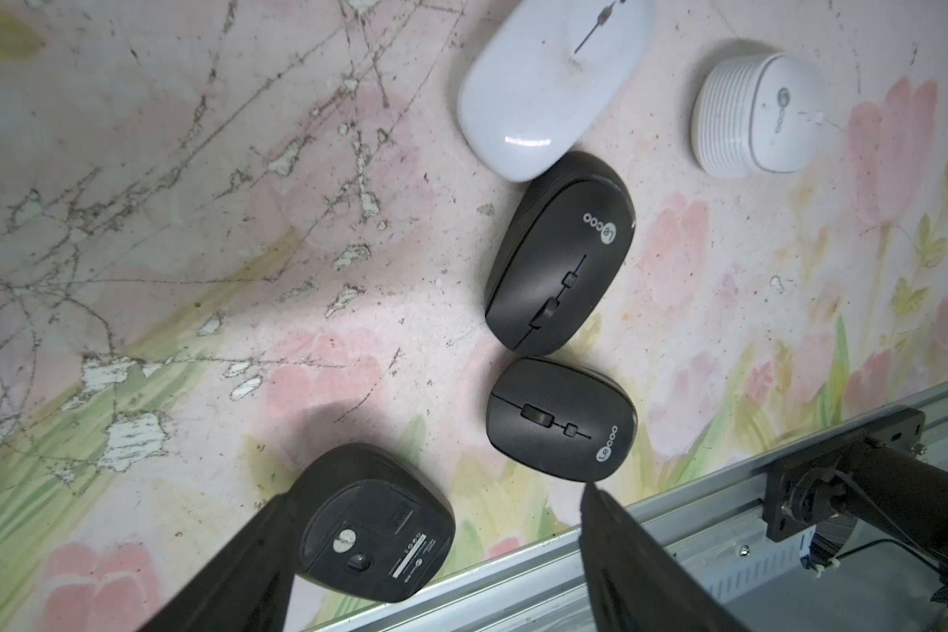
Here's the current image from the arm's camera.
**Is the black mouse near (569, 234) narrower than 88mm or not? Reply YES or NO.**
YES

**With respect to the picture, does the white mouse near (536, 90) head down or up to reach the black mouse near (569, 234)?**
down

